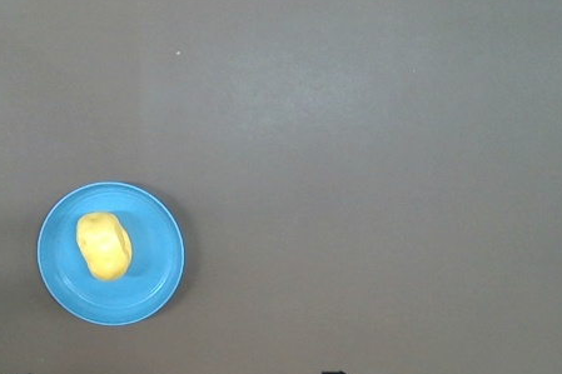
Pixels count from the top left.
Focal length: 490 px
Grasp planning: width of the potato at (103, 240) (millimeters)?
I'd put it at 60mm.
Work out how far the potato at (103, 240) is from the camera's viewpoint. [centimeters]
Roughly 61.5cm from the viewpoint.
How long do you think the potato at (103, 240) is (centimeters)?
I'd say 9.0cm.
